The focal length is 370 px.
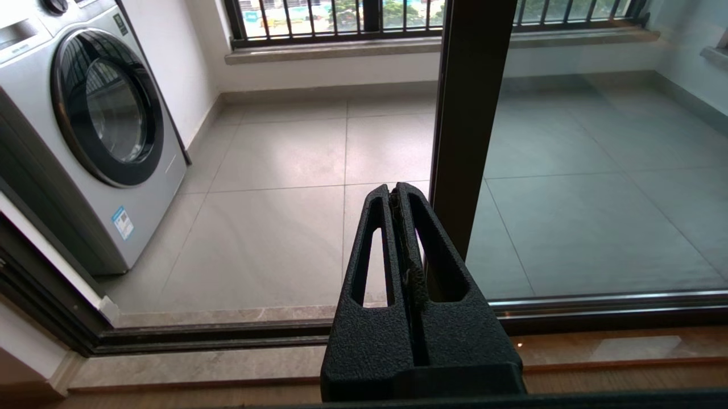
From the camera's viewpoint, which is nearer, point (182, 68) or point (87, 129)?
point (87, 129)

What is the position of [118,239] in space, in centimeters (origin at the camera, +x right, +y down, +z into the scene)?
(-78.6, 12.0, 117.0)

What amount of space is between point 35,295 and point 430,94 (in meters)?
1.92

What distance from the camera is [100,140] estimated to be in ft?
3.52

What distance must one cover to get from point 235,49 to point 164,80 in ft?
2.08

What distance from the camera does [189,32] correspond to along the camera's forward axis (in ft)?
5.90

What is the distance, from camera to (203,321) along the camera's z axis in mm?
1116

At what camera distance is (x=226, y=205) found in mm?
1507

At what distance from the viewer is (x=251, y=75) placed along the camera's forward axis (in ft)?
6.81

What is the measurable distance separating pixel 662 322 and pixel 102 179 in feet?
5.44

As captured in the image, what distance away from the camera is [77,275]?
1.01 metres

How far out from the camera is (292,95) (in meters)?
2.16

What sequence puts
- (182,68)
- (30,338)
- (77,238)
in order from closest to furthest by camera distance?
(30,338), (77,238), (182,68)

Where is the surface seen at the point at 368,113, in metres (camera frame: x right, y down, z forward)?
(0.027, -0.487, 2.017)

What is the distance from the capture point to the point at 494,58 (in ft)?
1.68

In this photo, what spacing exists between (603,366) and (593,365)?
0.085 feet

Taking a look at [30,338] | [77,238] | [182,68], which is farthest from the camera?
[182,68]

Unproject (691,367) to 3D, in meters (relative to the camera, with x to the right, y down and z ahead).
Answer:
(0.840, 0.427, 0.930)

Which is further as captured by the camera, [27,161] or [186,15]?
[186,15]

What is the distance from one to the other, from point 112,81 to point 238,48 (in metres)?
0.99

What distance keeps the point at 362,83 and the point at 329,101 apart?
0.22 m

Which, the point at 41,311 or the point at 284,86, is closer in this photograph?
the point at 41,311

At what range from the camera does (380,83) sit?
83.24 inches
